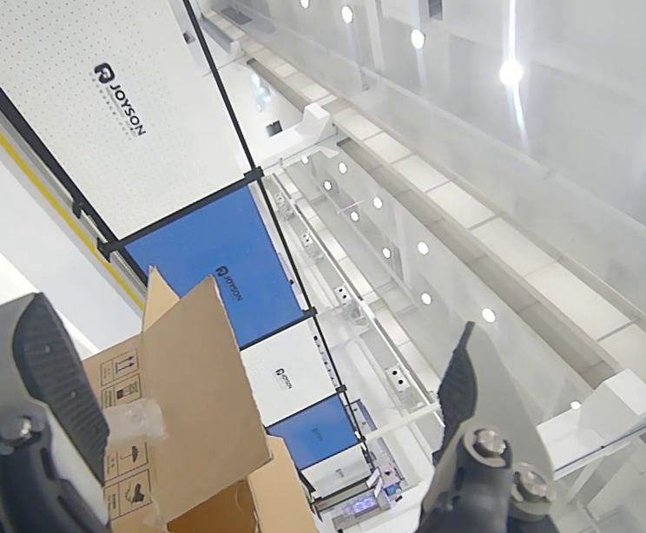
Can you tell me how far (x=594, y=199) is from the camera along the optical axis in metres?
5.307

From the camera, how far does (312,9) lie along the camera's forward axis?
315.46 inches

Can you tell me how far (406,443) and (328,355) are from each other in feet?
11.022

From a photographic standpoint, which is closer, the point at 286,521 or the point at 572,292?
the point at 286,521

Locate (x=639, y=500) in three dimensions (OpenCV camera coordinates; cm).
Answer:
(407.1, 299.3, 538.9)

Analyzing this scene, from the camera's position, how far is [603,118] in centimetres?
488.0

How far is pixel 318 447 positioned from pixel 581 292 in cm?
385.1

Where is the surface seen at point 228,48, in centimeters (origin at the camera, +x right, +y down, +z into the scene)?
(-197.8, -459.5, 884.0)

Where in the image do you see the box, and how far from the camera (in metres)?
(200, 384), 0.378 metres

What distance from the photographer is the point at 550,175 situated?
18.552ft

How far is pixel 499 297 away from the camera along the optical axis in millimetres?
6280

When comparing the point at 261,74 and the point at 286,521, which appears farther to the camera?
the point at 261,74

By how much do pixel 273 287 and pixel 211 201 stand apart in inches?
36.93

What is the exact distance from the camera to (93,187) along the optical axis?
237.2 cm

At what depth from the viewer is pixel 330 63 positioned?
8.306 meters

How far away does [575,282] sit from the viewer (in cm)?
575.2

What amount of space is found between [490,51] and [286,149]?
12.250 feet

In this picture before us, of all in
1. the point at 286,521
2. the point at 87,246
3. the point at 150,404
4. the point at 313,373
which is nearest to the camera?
the point at 150,404
